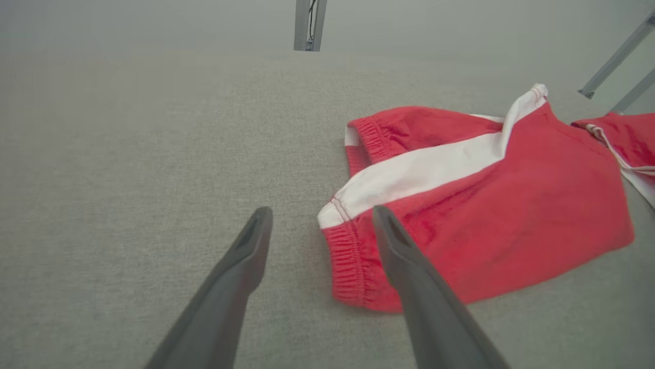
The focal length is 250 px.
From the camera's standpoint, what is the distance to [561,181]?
196mm

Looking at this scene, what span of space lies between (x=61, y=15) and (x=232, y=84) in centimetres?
56.4

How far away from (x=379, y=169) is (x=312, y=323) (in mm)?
104

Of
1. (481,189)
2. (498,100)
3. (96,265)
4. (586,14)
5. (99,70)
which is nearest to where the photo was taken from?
(96,265)

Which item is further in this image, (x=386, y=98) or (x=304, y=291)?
(x=386, y=98)

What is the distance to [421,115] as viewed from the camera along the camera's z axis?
0.223m

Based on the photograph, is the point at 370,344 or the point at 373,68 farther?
the point at 373,68

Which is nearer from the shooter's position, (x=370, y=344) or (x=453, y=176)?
(x=370, y=344)

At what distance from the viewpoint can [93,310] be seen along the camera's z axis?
0.133 metres

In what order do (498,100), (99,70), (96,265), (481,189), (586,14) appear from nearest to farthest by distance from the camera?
(96,265), (481,189), (99,70), (498,100), (586,14)

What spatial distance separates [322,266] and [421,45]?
2.463 ft

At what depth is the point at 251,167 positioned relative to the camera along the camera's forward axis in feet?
0.663

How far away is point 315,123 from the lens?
0.250 m

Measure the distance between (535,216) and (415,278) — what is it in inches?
6.55

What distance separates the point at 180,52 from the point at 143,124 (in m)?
0.160

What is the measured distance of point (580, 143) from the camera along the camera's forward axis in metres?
0.240

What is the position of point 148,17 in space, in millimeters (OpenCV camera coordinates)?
(-389, -393, 525)

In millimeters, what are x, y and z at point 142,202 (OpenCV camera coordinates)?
(-128, 3, 171)

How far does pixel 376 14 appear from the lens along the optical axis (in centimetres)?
61.0

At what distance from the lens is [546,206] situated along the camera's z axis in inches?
7.24

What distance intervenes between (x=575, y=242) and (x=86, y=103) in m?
0.434

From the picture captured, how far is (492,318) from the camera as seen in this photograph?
169 mm

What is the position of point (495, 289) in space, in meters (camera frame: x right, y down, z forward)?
(0.112, 0.061, 0.163)
